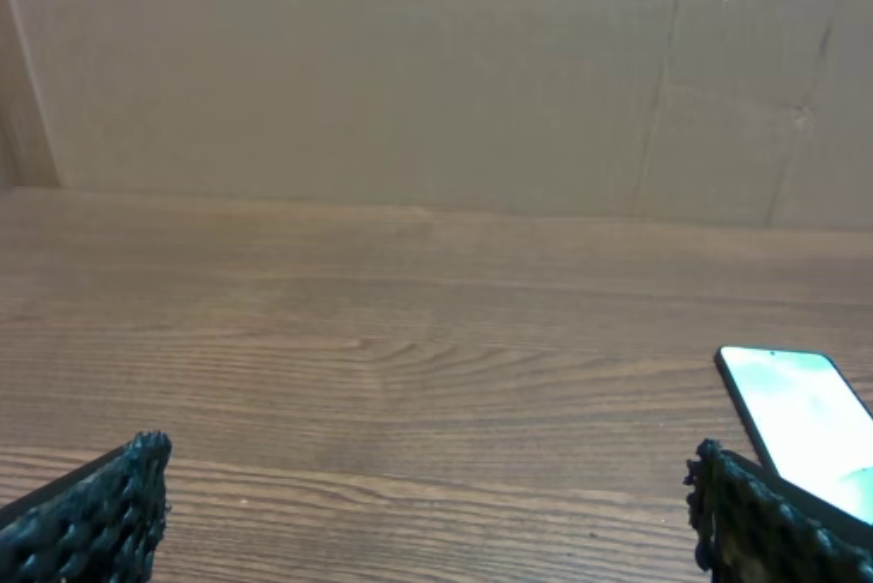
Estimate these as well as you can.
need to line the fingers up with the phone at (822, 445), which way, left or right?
right
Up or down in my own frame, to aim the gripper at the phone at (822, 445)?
down
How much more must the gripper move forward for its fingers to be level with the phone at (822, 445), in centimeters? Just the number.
16.8
